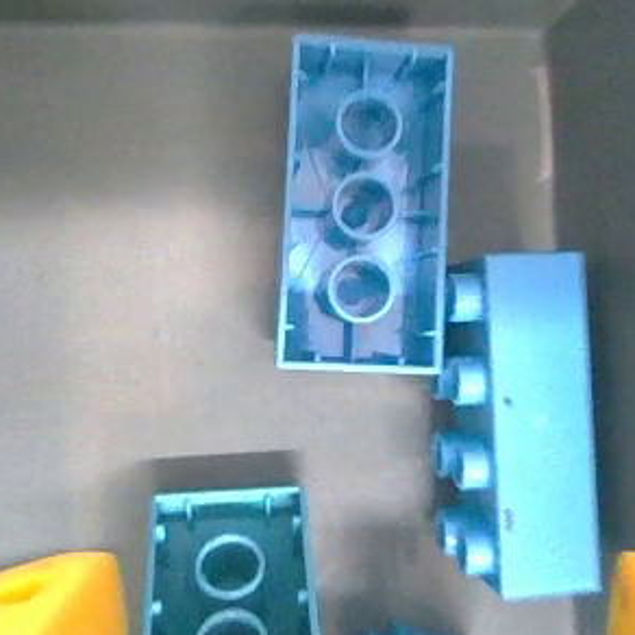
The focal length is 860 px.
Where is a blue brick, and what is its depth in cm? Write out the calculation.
Pixel: (514, 451)
Opposite edges: (504, 254), (521, 595)
Span in the image = sqrt((521 - 504)^2 + (595 - 254)^2) = 341 px
Real span ≈ 6.2 cm
Distance = focal length * real span / span in the image = 860 * 6.2 / 341 = 15.6 cm
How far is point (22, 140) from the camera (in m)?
0.179
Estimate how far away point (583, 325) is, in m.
0.162
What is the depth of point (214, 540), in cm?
16.3
